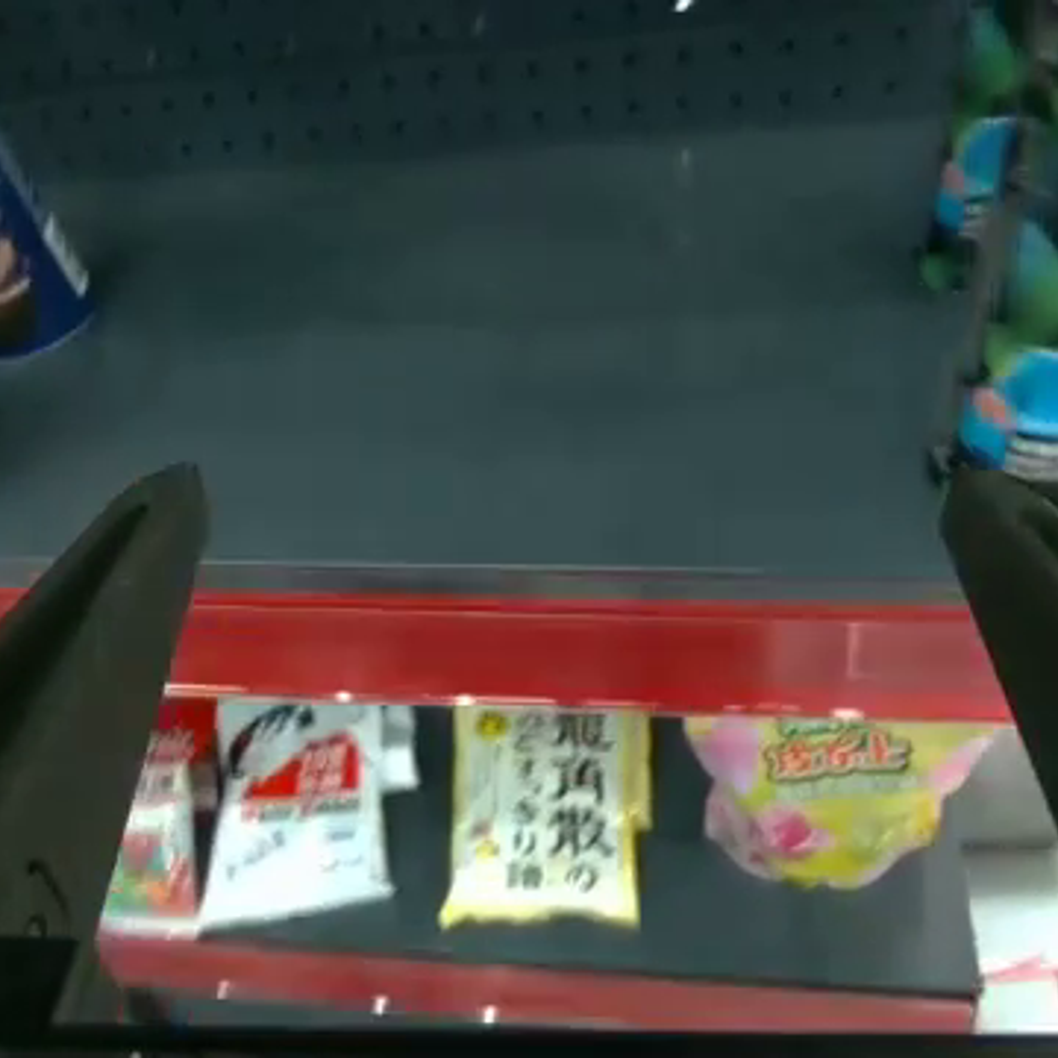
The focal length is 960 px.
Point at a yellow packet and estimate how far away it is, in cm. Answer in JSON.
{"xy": [542, 841], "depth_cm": 65.6}
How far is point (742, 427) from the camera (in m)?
0.333
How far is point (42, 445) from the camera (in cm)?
38.3
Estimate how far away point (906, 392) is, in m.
0.332
